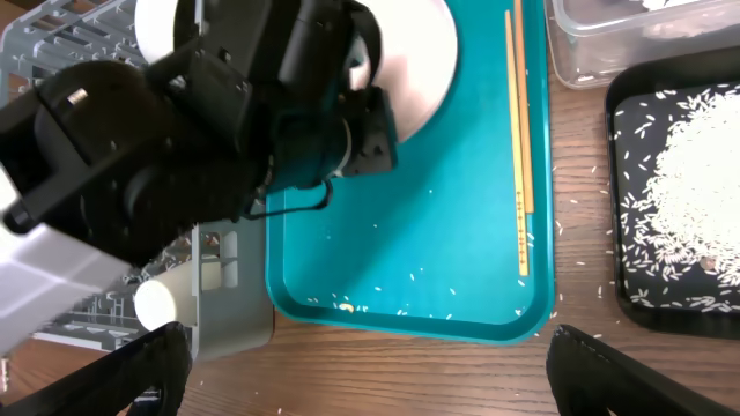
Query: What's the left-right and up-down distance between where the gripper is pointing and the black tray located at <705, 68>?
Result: right 23.8cm, up 5.1cm
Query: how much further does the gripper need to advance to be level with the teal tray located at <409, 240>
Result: 25.4cm
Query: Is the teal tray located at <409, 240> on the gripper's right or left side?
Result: right
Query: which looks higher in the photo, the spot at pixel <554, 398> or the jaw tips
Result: the jaw tips
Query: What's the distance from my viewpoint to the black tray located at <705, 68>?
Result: 26.2cm
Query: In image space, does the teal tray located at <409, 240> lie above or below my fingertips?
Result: above
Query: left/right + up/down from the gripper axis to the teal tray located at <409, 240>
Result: right 4.1cm, down 11.5cm
